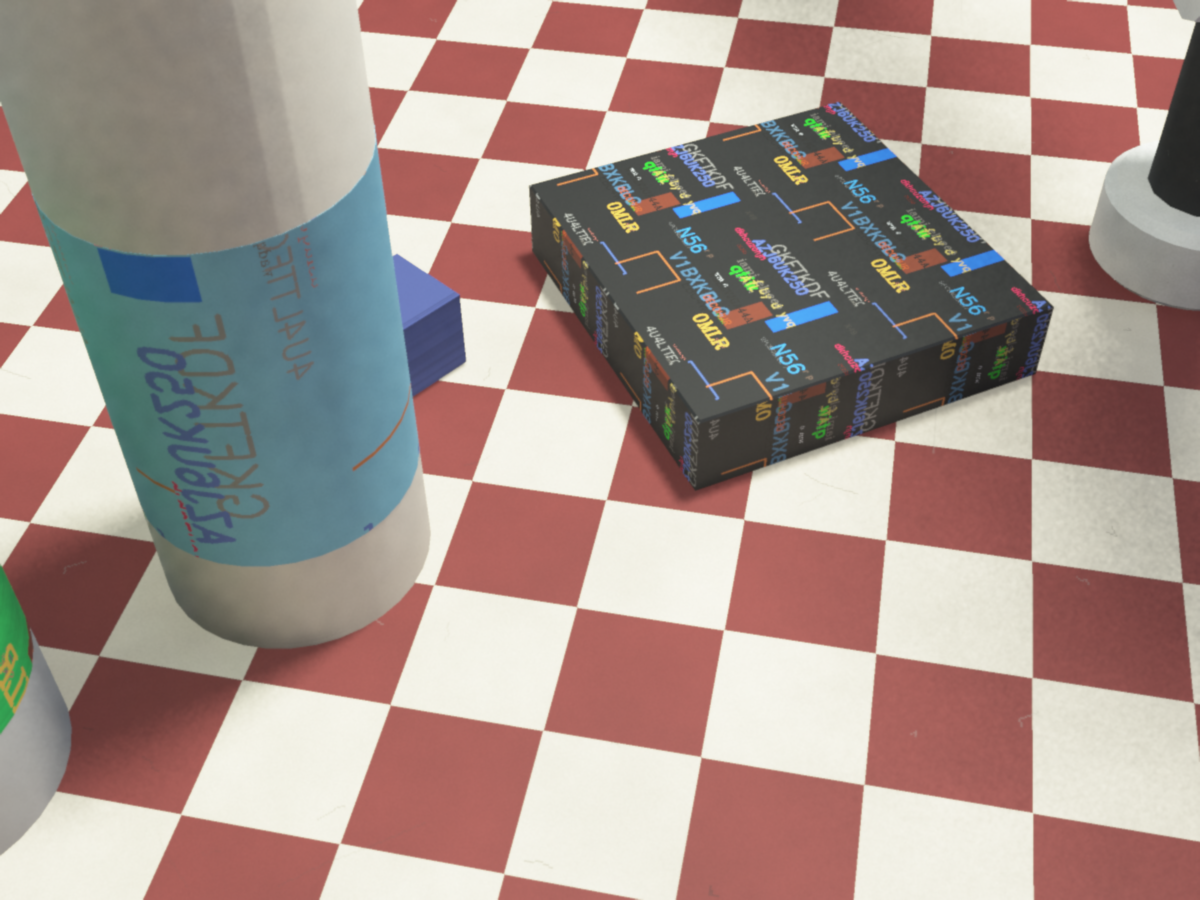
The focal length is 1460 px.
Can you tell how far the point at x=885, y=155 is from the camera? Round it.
23 inches
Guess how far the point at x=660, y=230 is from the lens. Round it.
22 inches
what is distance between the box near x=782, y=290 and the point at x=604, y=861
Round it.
9 inches
